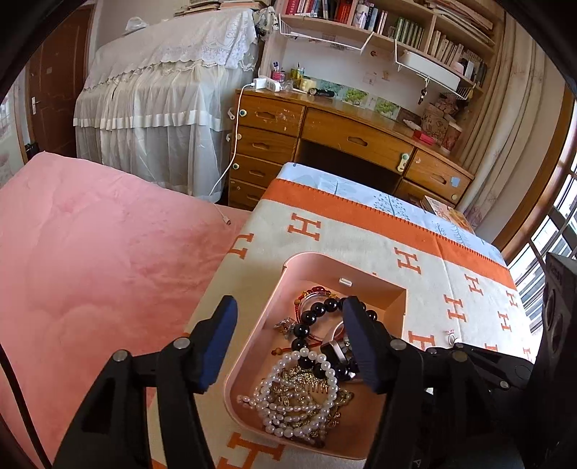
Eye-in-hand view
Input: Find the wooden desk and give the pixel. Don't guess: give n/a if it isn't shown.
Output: column 343, row 133
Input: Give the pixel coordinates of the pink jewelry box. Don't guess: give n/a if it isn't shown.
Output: column 313, row 263
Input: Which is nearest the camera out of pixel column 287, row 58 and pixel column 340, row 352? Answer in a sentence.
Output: Pixel column 340, row 352 is nearer.
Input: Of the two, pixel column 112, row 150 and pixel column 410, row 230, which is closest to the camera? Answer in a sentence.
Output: Pixel column 410, row 230 is the nearer one.
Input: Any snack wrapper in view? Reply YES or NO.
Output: NO
